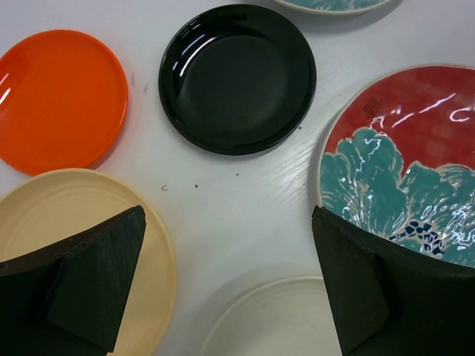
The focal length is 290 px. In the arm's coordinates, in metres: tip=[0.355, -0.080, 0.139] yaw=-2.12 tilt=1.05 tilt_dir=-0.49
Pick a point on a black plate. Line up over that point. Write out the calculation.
Black plate: at (238, 76)
Spot straight below the gripper: (246, 221)
Error right in the image ≈ -0.005 m
Error up in the image ≈ 0.141 m
Image right, in the arm's axes = (cos(yaw), sin(yaw)) = (cos(-2.12), sin(-2.12)) = (-0.522, -0.853)
Image up, in the arm's axes = (-sin(yaw), cos(yaw)) = (0.853, -0.522)
Move = error right · image right + error up · image up = -0.005 · (-0.522, -0.853) + 0.141 · (0.853, -0.522) = (0.123, -0.069) m
New position = tip + move = (0.355, -0.080) + (0.123, -0.069) = (0.478, -0.149) m
Distance to move = √(0.123² + (-0.069)²) = 0.141 m
Lined up already (within 0.02 m)? 0.141 ≥ 0.02, so no
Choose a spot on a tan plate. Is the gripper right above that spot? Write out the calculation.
Tan plate: at (60, 203)
Spot straight below the gripper: (246, 221)
Error right in the image ≈ -0.184 m
Error up in the image ≈ 0.020 m
Image right, in the arm's axes = (cos(yaw), sin(yaw)) = (cos(-2.12), sin(-2.12)) = (-0.522, -0.853)
Image up, in the arm's axes = (-sin(yaw), cos(yaw)) = (0.853, -0.522)
Move = error right · image right + error up · image up = -0.184 · (-0.522, -0.853) + 0.020 · (0.853, -0.522) = (0.113, 0.147) m
New position = tip + move = (0.355, -0.080) + (0.113, 0.147) = (0.468, 0.067) m
Distance to move = √(0.113² + 0.147²) = 0.185 m
Lined up (within 0.02 m)? 0.185 ≥ 0.02, so no
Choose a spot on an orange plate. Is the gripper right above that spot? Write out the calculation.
Orange plate: at (63, 83)
Spot straight below the gripper: (246, 221)
Error right in the image ≈ -0.189 m
Error up in the image ≈ 0.144 m
Image right, in the arm's axes = (cos(yaw), sin(yaw)) = (cos(-2.12), sin(-2.12)) = (-0.522, -0.853)
Image up, in the arm's axes = (-sin(yaw), cos(yaw)) = (0.853, -0.522)
Move = error right · image right + error up · image up = -0.189 · (-0.522, -0.853) + 0.144 · (0.853, -0.522) = (0.221, 0.086) m
New position = tip + move = (0.355, -0.080) + (0.221, 0.086) = (0.576, 0.006) m
Distance to move = √(0.221² + 0.086²) = 0.237 m
Lined up (within 0.02 m)? 0.237 ≥ 0.02, so no
